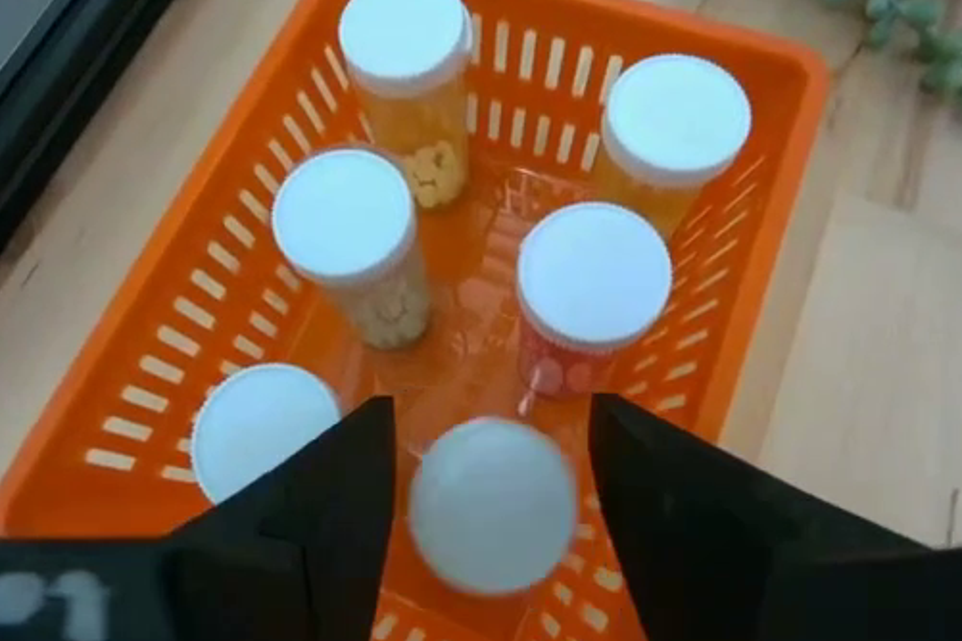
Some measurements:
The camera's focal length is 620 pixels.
The basket @ (214, 311) — depth?
1: 142 mm 2: 312 mm

1: 142 mm

Before I do anything, I need to know how wide the white cap @ (678, 118) is.

25 mm

the depth at the pale pill bottle @ (406, 22)?
1: 78 mm 2: 125 mm

2: 125 mm

Depth estimate for the white cap @ (678, 118), please.
1: 114 mm 2: 69 mm

1: 114 mm

